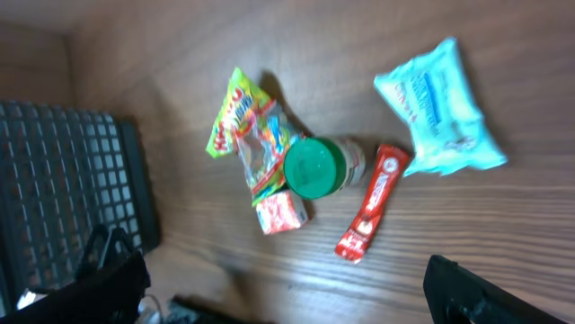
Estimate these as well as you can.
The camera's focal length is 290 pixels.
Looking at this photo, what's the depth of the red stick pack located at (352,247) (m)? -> 0.357 meters
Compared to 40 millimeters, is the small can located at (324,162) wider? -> Yes
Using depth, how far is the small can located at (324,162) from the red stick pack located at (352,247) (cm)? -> 12.9 centimeters
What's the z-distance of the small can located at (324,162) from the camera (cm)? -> 29.4 centimeters
